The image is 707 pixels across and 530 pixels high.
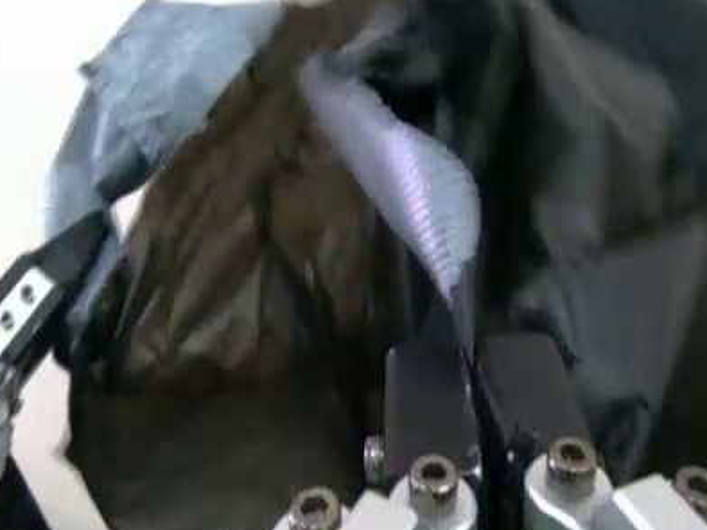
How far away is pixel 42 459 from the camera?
2.055 ft

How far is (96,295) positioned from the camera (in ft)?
0.778

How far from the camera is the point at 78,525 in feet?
2.082

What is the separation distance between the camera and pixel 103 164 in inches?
9.66

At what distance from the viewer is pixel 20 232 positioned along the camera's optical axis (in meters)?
0.548

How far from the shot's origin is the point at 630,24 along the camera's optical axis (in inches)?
11.68

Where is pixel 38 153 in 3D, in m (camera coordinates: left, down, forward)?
(0.264, -0.069, 0.516)

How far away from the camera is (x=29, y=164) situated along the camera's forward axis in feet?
1.716

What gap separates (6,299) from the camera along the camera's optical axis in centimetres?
22.9

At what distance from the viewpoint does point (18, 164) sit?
1.730ft
